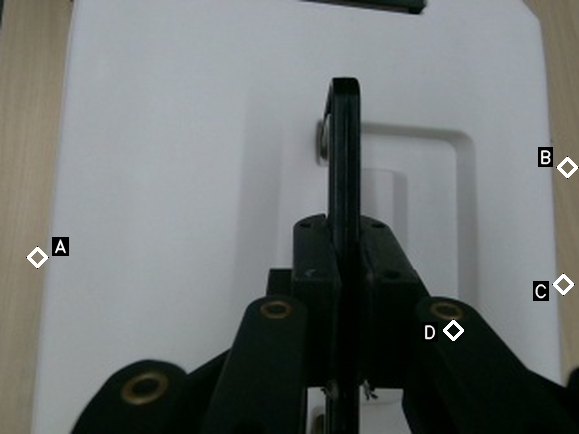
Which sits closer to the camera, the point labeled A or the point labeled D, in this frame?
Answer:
The point labeled D
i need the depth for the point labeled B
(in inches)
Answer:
15.6 inches
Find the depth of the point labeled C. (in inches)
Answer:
14.3 inches
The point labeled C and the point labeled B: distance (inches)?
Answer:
4.8 inches
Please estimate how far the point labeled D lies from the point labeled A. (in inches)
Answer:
12.5 inches
